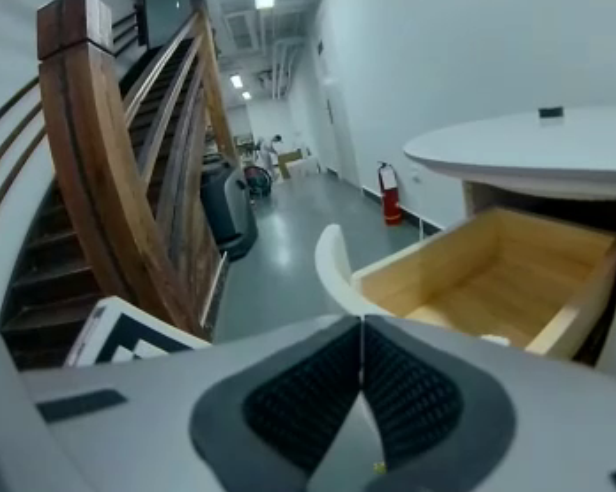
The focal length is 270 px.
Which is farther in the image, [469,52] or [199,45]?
[199,45]

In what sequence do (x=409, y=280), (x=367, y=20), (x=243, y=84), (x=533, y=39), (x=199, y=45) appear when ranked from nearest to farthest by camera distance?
(x=409, y=280), (x=533, y=39), (x=367, y=20), (x=199, y=45), (x=243, y=84)

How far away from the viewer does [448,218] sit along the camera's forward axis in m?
1.35

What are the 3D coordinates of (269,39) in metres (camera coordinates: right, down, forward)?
(-0.700, -2.990, 3.285)

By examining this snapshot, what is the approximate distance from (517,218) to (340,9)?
2.43 m

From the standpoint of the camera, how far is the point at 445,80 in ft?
3.13

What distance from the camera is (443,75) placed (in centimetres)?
95.3

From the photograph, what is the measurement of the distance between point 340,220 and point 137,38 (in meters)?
4.47

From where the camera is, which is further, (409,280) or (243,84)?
(243,84)

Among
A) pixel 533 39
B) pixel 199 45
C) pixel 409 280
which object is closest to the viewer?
pixel 409 280

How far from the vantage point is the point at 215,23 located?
2.54 metres

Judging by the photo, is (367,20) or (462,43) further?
(367,20)

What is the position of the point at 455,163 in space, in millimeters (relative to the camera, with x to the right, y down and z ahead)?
(145, -77, 228)

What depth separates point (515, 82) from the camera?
0.61 m

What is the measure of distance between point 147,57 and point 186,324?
172.66 inches

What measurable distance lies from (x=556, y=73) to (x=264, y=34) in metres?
3.84

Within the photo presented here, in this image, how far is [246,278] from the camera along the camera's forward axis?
1.77 m

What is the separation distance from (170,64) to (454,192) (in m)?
2.36

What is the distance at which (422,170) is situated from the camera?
1459 millimetres

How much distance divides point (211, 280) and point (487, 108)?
1.63 m

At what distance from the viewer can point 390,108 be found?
1.58m

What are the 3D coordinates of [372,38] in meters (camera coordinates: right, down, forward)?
(0.396, -1.407, 1.438)

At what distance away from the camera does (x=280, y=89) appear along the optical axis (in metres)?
4.35
